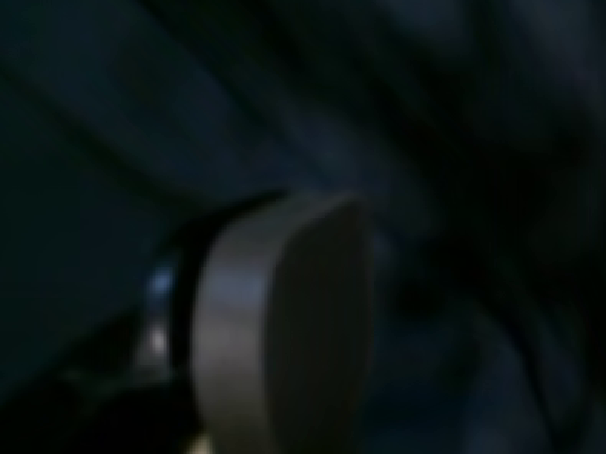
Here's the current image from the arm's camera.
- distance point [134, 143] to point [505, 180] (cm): 7
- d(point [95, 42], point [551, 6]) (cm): 9
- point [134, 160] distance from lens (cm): 19
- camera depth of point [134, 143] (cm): 19
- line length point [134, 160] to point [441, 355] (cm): 7
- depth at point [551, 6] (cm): 16
